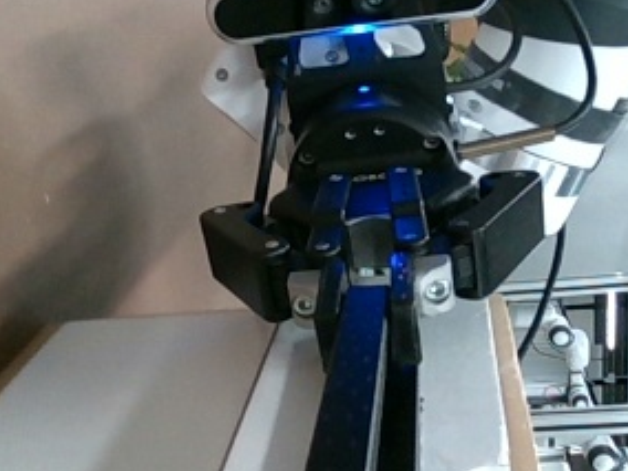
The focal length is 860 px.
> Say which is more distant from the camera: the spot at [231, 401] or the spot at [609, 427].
spot at [609, 427]
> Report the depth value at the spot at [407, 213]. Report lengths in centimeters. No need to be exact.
29
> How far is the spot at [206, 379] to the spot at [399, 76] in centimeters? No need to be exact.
14
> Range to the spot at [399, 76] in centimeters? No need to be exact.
34
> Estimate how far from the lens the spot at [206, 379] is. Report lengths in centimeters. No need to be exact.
32
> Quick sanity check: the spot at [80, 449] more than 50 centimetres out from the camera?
No
